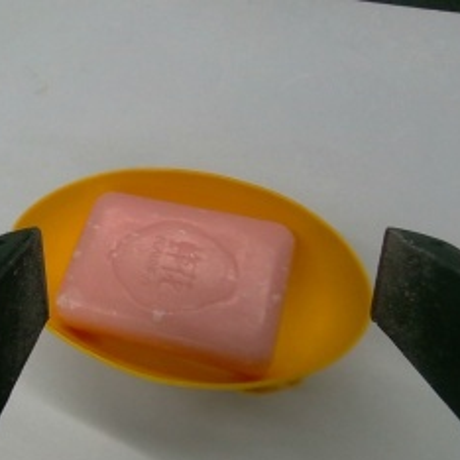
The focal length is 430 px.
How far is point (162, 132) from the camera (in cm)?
24.5
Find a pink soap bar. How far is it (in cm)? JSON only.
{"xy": [179, 268], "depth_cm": 14.6}
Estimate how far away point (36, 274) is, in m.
0.090
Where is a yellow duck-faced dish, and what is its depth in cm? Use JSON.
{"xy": [323, 323], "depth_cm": 14.4}
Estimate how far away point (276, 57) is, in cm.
25.9
